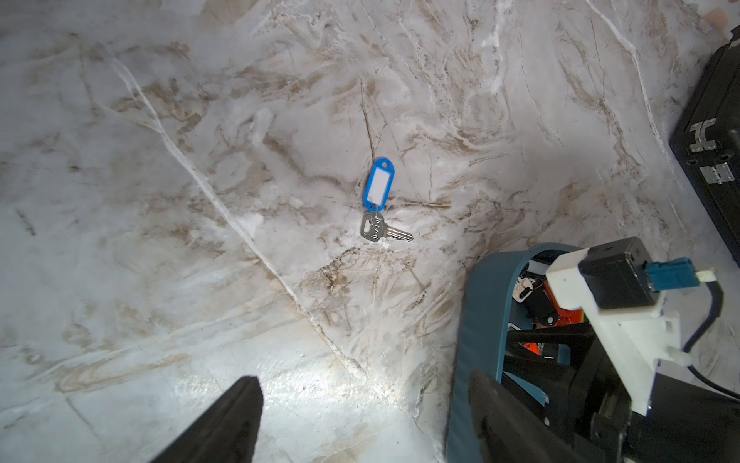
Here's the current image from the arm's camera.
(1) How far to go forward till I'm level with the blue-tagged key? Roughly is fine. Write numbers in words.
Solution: one hundred seventy millimetres
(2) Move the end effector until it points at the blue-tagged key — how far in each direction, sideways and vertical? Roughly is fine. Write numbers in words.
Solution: fourteen millimetres right, then thirty-two millimetres up
